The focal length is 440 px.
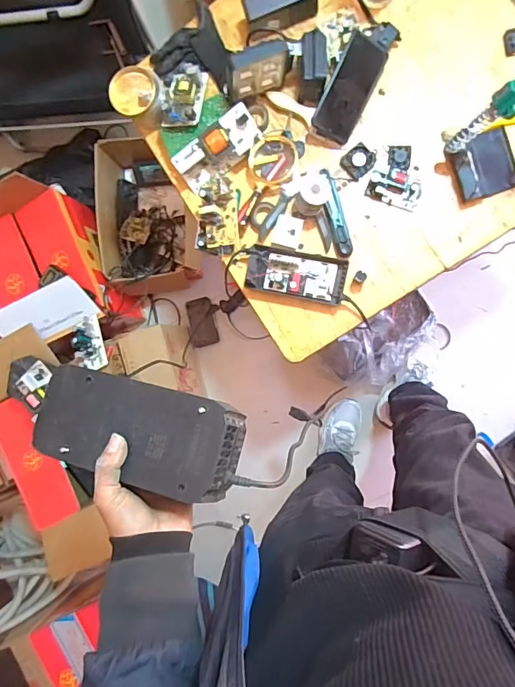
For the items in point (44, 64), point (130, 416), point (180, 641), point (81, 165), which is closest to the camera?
point (180, 641)

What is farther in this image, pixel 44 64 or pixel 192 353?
pixel 192 353

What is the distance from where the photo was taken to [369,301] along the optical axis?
81.7cm

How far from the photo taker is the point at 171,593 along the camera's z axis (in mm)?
389

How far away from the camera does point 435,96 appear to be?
2.654ft

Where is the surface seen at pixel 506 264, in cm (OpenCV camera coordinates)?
(69.2, -21.7, 125.3)

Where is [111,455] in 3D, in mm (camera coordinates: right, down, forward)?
(-143, 110, 427)

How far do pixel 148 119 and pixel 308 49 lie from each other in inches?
12.26

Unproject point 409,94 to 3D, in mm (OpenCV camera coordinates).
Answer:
(269, -440, 810)

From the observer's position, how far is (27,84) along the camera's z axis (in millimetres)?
1142

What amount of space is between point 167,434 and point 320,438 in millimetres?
954

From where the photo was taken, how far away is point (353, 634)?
0.921 ft

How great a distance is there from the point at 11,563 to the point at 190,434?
1.45 metres

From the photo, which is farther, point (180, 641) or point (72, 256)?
point (72, 256)

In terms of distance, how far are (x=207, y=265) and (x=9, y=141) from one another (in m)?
0.70

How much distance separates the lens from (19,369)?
1.11 meters

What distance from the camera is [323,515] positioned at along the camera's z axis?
561 millimetres

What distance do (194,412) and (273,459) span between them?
1020mm

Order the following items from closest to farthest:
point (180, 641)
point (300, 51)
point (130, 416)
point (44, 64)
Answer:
1. point (180, 641)
2. point (130, 416)
3. point (300, 51)
4. point (44, 64)

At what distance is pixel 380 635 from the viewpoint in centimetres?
27.2

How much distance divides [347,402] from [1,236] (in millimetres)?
1082

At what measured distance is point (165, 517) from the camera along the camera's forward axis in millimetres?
437

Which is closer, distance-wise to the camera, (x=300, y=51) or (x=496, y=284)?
(x=300, y=51)
